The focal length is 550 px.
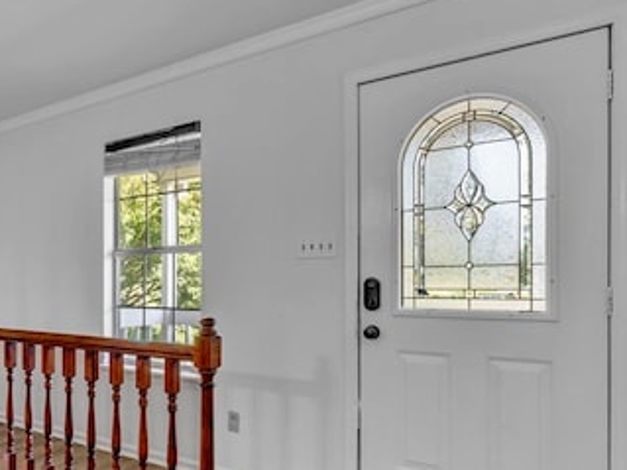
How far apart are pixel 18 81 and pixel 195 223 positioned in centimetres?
148

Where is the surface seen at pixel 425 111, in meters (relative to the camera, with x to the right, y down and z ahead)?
(0.45, -0.52, 2.62)

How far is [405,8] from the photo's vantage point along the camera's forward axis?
2689 mm

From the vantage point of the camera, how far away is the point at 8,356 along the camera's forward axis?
7.56ft

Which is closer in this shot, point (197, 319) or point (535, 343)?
point (535, 343)

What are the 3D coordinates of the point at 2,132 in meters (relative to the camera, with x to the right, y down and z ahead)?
(-2.41, -0.81, 3.98)

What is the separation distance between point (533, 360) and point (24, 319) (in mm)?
3288

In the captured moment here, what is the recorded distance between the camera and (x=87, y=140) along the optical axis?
361 cm

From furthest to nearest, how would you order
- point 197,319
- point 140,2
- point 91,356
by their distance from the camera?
point 197,319, point 140,2, point 91,356

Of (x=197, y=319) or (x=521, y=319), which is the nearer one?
(x=521, y=319)

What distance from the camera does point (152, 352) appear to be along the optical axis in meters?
2.01

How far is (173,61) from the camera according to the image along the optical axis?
3.21 meters

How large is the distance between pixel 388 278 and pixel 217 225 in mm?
998

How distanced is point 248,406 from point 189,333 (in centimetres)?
61

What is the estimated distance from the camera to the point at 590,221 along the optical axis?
2.34 metres

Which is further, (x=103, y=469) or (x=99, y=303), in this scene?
(x=99, y=303)

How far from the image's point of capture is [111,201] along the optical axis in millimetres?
3528

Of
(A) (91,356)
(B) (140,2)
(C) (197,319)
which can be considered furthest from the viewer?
(C) (197,319)

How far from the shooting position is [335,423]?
267cm

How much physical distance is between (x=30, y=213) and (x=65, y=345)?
80.8 inches

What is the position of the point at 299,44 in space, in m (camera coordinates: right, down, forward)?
(-0.10, -0.94, 2.91)

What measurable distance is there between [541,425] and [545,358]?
26 cm

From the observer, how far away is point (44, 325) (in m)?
3.67
